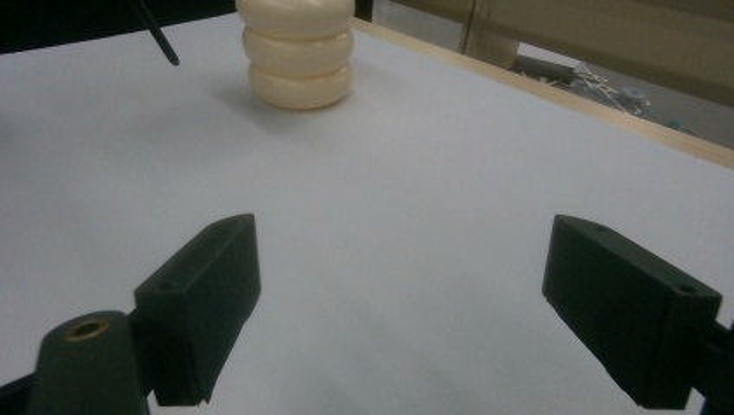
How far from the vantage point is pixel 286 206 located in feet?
0.856

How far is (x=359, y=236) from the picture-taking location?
0.245 meters

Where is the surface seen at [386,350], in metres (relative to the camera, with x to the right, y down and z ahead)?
(0.010, 0.072, 0.189)

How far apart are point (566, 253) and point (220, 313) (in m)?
0.079

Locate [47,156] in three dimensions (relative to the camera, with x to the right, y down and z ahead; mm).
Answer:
(-243, -39, 284)

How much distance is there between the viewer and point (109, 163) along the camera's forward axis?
28.3cm

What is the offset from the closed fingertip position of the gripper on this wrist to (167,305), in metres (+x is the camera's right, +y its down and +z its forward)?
(-0.043, 0.010, -0.048)

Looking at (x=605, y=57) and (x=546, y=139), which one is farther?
(x=605, y=57)

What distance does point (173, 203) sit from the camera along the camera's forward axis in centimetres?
25.7

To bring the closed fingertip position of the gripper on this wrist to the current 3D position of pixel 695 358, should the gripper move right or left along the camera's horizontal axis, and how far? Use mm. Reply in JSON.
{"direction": "right", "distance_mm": 47}

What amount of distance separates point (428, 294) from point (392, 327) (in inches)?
1.20

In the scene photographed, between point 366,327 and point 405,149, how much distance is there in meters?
0.169

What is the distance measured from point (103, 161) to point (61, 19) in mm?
462

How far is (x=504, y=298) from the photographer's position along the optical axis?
21.5 cm

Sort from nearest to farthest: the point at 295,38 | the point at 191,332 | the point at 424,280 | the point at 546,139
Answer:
the point at 191,332
the point at 424,280
the point at 295,38
the point at 546,139

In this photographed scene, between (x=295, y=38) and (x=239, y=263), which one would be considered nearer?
(x=239, y=263)

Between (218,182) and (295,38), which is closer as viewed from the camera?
(218,182)

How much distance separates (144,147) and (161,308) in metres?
0.283

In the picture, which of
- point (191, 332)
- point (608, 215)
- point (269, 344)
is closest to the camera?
point (191, 332)

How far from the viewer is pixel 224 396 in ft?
0.553

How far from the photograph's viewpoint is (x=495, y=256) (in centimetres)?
23.8

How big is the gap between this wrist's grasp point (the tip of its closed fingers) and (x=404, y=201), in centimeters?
16.1

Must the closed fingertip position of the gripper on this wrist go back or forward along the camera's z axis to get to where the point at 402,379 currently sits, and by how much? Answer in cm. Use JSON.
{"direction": "forward", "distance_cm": 6.7}

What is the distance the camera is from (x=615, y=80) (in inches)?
75.54

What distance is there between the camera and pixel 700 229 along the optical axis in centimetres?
26.6

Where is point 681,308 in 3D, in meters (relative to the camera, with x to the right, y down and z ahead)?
(0.052, 0.017, 0.062)

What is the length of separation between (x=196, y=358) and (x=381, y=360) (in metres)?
0.132
